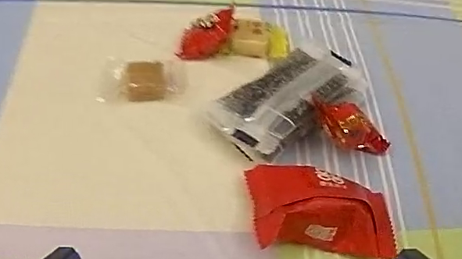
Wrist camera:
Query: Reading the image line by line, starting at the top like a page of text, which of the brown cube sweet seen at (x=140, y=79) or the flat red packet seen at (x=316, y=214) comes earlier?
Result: the brown cube sweet
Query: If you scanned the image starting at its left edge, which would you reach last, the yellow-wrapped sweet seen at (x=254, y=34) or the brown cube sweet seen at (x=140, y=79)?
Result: the yellow-wrapped sweet
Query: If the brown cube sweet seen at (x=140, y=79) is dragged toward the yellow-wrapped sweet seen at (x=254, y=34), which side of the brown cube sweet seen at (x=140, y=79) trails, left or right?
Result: left
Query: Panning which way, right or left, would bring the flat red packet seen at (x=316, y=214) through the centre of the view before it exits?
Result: right
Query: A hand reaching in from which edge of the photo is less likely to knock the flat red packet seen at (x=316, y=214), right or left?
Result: left
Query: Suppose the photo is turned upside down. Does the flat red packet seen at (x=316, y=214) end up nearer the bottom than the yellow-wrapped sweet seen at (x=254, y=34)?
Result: no
